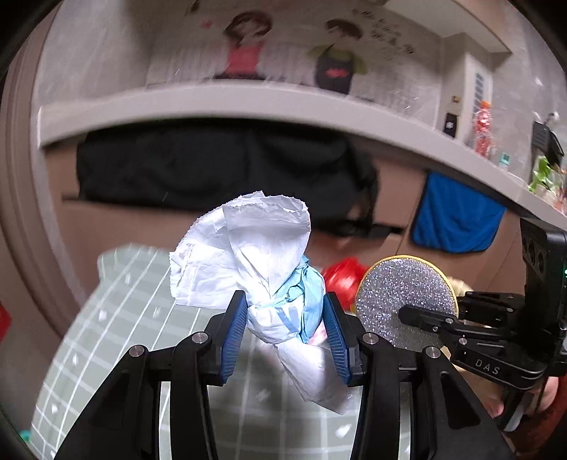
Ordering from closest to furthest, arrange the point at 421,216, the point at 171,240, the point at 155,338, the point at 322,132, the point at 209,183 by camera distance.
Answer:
the point at 155,338
the point at 322,132
the point at 209,183
the point at 421,216
the point at 171,240

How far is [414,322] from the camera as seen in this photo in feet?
0.488

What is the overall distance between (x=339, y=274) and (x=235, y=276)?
0.899ft

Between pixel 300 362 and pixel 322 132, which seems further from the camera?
pixel 322 132

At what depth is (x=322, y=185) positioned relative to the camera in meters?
0.362

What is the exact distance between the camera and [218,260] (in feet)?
0.345

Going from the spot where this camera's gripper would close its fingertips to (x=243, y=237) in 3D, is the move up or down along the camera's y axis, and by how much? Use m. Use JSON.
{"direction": "up", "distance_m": 0.036}

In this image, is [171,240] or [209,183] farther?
[171,240]

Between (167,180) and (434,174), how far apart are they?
0.512m

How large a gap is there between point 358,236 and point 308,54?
44.0 centimetres

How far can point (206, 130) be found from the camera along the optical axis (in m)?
0.312

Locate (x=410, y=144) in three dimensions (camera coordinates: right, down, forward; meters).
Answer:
(0.220, -0.165, 0.308)

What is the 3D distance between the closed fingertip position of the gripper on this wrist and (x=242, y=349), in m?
0.193

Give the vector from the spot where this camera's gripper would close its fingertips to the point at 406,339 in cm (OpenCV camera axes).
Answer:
(11.3, 5.8, 3.2)

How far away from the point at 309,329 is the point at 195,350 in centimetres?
6.0

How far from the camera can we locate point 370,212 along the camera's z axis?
0.363m

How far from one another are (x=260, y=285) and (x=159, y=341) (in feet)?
0.818

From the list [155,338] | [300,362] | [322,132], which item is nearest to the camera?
[300,362]

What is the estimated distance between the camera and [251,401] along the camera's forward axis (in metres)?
0.206

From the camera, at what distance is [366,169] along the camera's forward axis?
1.083 feet

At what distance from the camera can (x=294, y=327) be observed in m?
0.103

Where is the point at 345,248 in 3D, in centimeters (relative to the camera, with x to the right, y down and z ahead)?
(12.8, 2.1, 43.9)

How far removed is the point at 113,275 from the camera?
1.080ft

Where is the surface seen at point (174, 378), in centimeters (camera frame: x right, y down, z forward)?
(-3.4, 4.3, 5.1)

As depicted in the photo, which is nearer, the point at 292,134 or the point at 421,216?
the point at 292,134

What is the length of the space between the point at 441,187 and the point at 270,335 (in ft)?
1.465

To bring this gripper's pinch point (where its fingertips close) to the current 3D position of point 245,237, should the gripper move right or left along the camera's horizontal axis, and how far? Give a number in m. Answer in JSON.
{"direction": "left", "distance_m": 0.019}
